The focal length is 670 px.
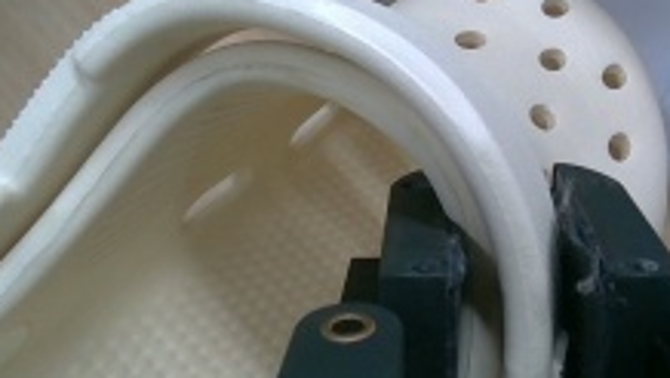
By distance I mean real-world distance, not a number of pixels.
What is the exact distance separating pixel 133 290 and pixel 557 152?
0.111 metres

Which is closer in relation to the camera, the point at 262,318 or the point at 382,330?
the point at 382,330

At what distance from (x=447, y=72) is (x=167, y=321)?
0.394ft

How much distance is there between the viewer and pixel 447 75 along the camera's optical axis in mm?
87

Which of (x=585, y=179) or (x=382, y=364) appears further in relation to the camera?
(x=585, y=179)

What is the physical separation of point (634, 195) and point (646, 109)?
27 mm

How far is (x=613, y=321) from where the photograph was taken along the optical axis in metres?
0.071

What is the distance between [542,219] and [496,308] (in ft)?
0.045

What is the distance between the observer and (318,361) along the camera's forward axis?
0.066 metres

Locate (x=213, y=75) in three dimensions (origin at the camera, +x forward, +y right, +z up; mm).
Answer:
(119, -20, 19)

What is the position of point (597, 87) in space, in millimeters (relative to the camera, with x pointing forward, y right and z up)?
(152, 63, 24)

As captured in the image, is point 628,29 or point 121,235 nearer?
point 121,235

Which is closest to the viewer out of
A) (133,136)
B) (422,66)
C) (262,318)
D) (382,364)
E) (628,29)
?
(382,364)

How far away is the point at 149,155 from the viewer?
134mm

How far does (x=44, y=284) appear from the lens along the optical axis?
0.144 m

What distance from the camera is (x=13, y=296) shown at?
140 mm

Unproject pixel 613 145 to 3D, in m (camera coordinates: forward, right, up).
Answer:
(0.150, 0.066, 0.010)

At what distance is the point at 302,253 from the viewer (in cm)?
18.9

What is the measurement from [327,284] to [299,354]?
0.397 feet

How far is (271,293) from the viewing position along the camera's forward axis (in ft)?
0.606

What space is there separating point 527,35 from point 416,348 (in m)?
0.110

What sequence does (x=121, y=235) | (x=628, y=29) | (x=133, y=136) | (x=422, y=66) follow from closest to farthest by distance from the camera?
(x=422, y=66) → (x=133, y=136) → (x=121, y=235) → (x=628, y=29)

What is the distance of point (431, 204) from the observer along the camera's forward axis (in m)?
0.096
